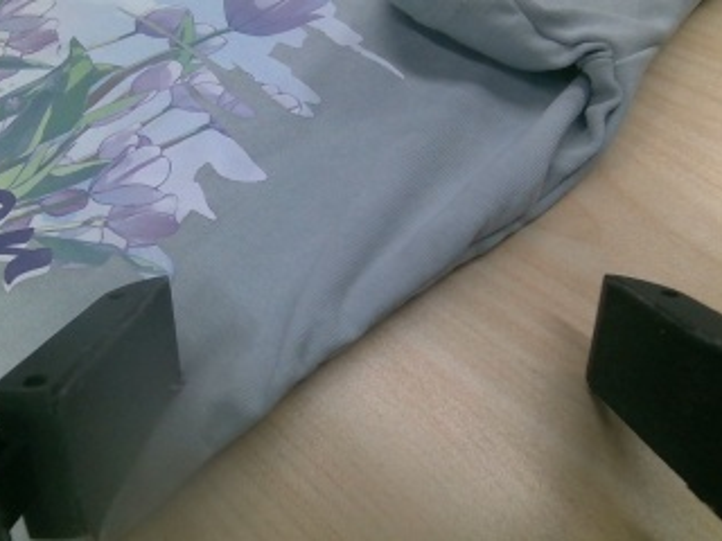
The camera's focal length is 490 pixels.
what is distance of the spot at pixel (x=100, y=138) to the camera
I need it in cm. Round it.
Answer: 13 cm.
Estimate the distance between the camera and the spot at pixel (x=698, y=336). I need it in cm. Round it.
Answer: 7 cm.
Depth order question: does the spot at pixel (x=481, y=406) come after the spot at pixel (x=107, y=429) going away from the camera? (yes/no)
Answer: Yes.
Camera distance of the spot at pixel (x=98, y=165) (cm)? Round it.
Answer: 12 cm.
